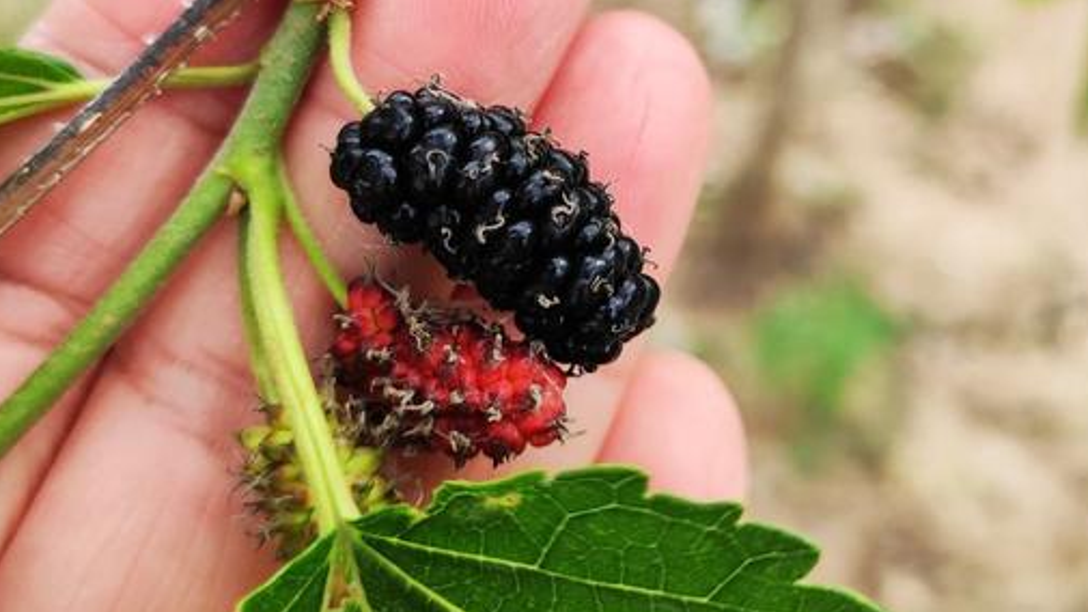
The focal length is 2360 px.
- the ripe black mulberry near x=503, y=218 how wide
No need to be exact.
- 14mm.
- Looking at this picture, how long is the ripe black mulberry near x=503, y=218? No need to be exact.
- 30mm.
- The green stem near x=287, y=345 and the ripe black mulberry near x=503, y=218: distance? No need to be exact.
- 21mm.
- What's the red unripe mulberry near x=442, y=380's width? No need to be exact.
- 12mm.
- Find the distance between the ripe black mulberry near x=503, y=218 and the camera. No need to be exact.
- 197mm.
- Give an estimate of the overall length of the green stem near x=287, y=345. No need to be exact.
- 30mm.
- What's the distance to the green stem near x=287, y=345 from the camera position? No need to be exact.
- 189mm.
